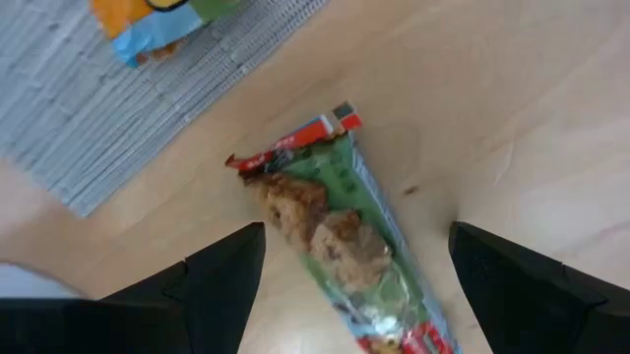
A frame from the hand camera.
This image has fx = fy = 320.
Taking depth into account, the spot at (305, 175) and the spot at (335, 299) are 1.7 inches apart.
In the depth comparison of the spot at (257, 32) and the spot at (520, 207), the closer one is the spot at (257, 32).
In this image, the depth of the spot at (191, 40) is roughly 3.3 inches.
Between the spot at (305, 175) and the spot at (196, 266), the object deeper in the scene is the spot at (305, 175).
The distance from the camera to the spot at (335, 299) is 4.1 inches.
As the crow flies, the spot at (191, 40) to the spot at (257, 32) is 0.7 inches.
